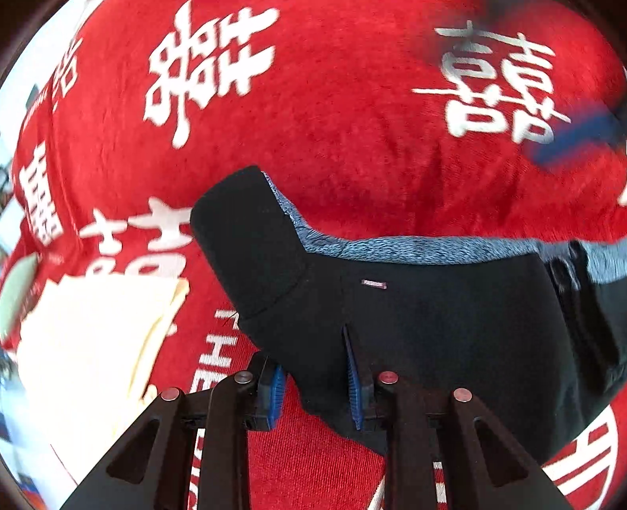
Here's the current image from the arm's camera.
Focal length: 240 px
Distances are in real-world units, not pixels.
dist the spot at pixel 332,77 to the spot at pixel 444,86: 11.4 centimetres
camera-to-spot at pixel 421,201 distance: 25.6 centimetres
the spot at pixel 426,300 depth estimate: 19.9 centimetres
